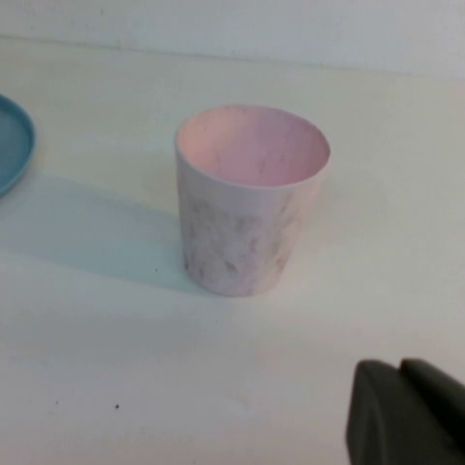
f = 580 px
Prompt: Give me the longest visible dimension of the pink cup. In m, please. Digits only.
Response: 0.107

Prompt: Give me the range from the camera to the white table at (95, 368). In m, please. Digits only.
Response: 0.301

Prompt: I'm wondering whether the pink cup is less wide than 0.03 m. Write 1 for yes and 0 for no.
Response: 0

